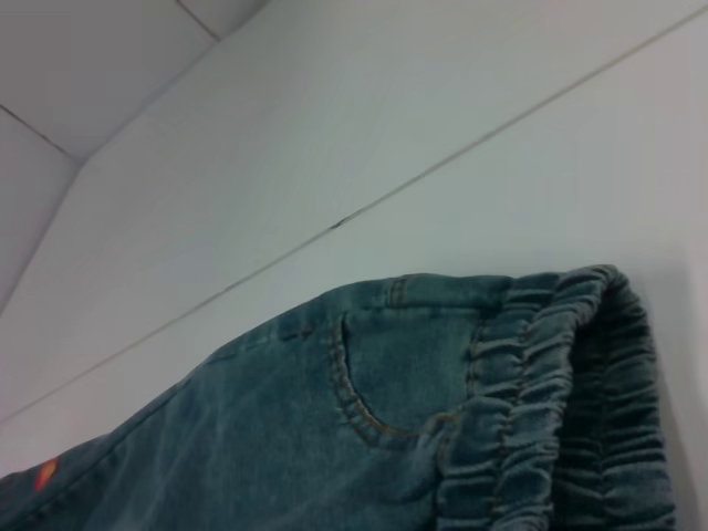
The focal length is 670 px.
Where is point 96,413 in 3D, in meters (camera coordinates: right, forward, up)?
(-0.213, 0.547, -0.119)

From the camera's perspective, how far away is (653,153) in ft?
0.966

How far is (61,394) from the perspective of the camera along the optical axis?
2.061 feet

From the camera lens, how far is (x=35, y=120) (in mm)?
1104

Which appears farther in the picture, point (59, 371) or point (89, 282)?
point (89, 282)

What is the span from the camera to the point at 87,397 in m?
0.580

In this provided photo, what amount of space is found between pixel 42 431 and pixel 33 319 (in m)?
0.286

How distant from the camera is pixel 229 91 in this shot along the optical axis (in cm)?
83.5

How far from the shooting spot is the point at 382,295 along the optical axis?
0.321 metres

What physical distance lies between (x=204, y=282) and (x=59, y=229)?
0.592 m

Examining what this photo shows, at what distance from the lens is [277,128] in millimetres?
647

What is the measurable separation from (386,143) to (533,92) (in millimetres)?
121

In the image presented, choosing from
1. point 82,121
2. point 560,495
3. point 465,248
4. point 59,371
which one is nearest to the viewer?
point 560,495

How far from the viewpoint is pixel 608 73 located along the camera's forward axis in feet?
1.140

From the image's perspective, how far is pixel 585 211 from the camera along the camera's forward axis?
30.2 centimetres

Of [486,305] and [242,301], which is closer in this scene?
[486,305]

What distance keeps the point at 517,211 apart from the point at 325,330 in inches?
4.48

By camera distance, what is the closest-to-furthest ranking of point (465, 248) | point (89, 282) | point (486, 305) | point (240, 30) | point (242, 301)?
point (486, 305) → point (465, 248) → point (242, 301) → point (89, 282) → point (240, 30)

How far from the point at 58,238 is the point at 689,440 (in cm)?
97.6

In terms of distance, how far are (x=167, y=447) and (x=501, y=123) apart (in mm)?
275

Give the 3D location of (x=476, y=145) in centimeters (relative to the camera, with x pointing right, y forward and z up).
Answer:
(6.8, 39.4, 7.2)

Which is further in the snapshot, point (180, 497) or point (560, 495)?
point (180, 497)

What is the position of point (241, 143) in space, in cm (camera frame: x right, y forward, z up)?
(-12.2, 69.2, 12.8)
